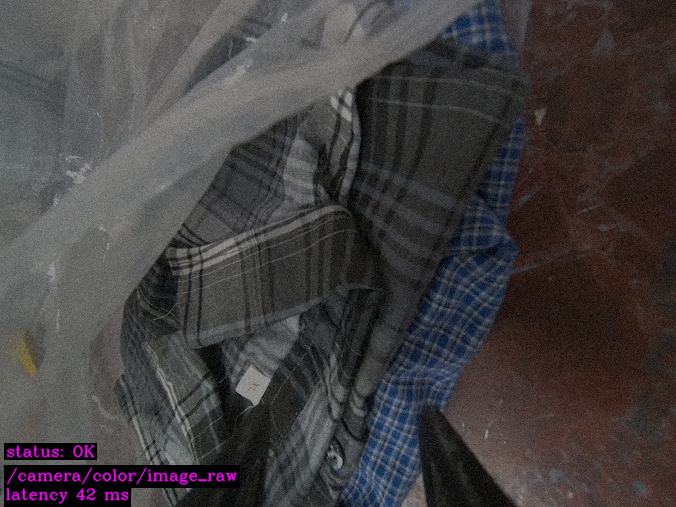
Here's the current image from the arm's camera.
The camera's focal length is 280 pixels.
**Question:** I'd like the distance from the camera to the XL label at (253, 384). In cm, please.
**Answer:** 17.2 centimeters

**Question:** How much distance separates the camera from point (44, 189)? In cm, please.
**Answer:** 47.3 centimeters

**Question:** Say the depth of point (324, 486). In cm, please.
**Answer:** 14.6 centimeters

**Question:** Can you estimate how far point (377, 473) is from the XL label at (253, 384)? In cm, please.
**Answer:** 8.3 centimeters

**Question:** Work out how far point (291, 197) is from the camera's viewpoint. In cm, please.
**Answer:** 15.0 centimeters

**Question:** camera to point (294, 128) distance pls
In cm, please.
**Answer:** 14.5 centimeters

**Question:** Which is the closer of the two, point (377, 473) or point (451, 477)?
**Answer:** Point (451, 477)

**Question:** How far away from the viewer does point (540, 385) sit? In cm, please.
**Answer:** 11.7 centimeters

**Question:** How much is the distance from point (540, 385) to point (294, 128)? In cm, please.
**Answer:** 15.7 centimeters

